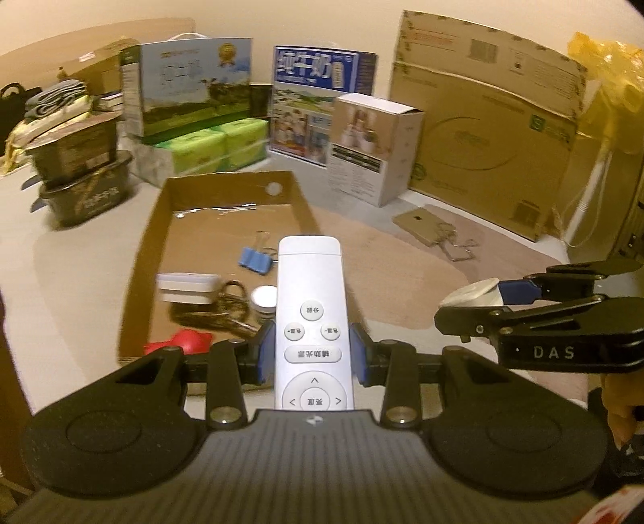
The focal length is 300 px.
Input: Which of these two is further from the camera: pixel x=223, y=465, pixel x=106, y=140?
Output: pixel x=106, y=140
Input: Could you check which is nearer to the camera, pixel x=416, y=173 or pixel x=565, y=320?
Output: pixel x=565, y=320
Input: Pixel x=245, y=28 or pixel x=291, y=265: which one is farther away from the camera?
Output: pixel x=245, y=28
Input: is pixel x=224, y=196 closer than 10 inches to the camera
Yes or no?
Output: no
